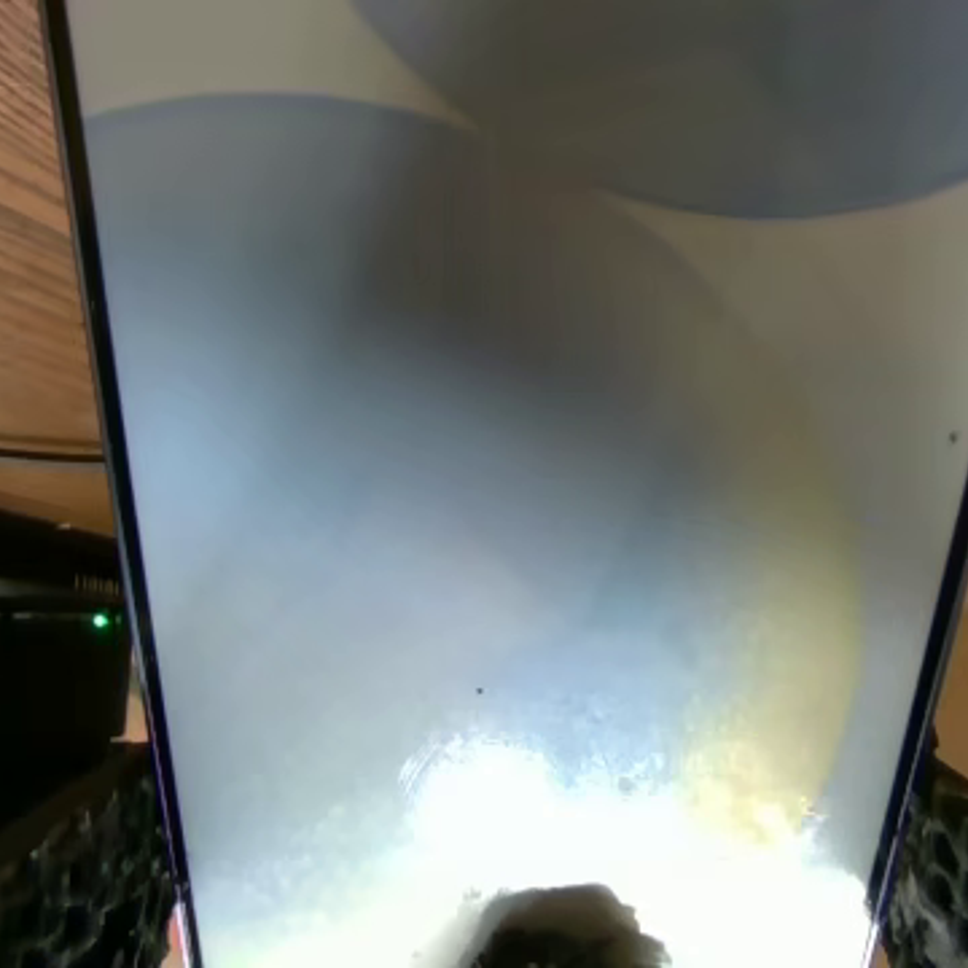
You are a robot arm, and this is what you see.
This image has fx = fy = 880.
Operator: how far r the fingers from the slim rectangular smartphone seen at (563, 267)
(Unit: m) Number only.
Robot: 0.058
